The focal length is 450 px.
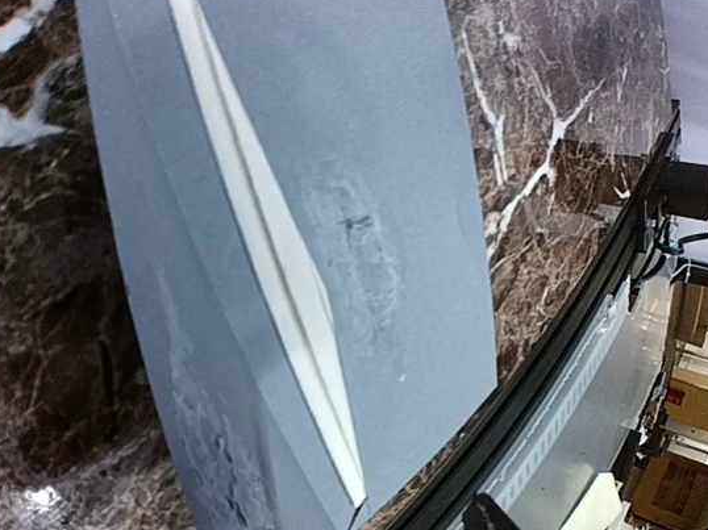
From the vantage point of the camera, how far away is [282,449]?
0.122m

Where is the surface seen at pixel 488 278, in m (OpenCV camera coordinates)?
(0.060, 0.006, 0.195)

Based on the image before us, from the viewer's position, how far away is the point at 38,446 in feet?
0.268

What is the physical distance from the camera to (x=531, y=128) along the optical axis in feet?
0.661

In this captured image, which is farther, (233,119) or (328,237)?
(328,237)

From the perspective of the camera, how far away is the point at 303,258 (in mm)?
121

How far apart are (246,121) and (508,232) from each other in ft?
0.461

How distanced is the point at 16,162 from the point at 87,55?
0.084 ft

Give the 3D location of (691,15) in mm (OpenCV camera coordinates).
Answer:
(453, -341, 425)

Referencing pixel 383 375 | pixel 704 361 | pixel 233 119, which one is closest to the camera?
pixel 233 119

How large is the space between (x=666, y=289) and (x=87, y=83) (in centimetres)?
76.1

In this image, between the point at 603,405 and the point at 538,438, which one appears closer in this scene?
the point at 538,438

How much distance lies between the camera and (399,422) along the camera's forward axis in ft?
0.547

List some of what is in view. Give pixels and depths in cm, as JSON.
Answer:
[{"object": "grey-blue paper", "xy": [365, 107], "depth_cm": 12.8}]

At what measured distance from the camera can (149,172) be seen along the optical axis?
0.281 feet

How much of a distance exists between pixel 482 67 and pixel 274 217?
0.113m

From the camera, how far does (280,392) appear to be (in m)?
0.121

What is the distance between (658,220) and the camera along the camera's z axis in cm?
40.0
